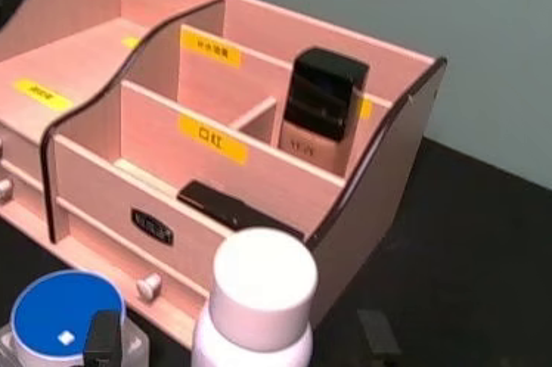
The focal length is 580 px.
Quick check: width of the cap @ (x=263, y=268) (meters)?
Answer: roughly 0.031 meters
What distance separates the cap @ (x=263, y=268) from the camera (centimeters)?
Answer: Maybe 18.9 centimeters.
